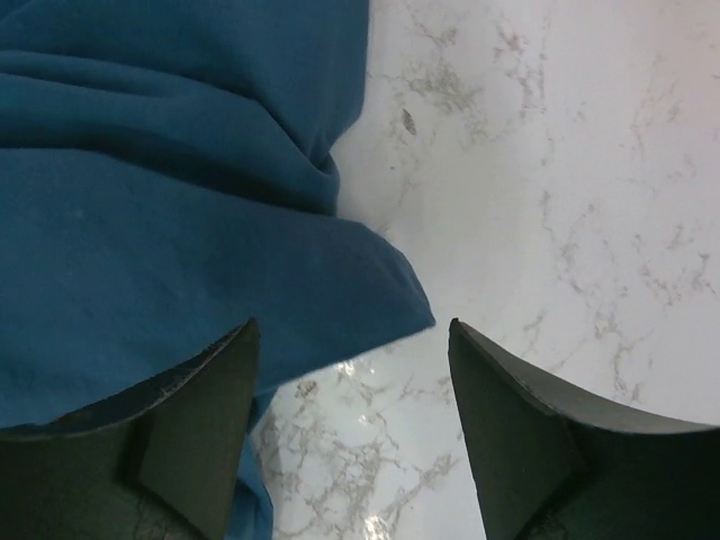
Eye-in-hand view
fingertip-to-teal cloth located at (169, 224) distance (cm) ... 8.2
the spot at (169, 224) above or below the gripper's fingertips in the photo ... above
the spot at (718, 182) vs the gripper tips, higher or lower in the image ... higher
